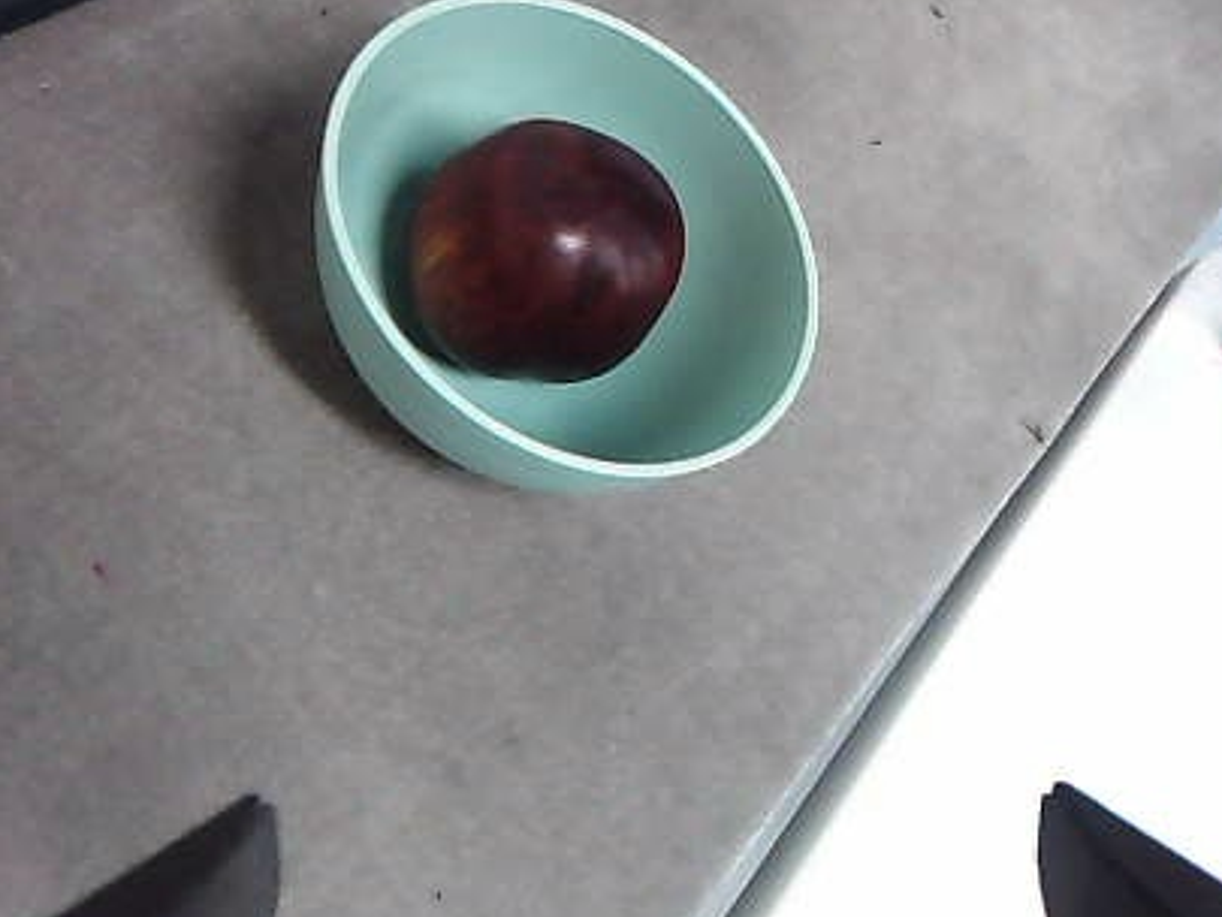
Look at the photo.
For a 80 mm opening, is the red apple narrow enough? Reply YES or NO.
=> YES
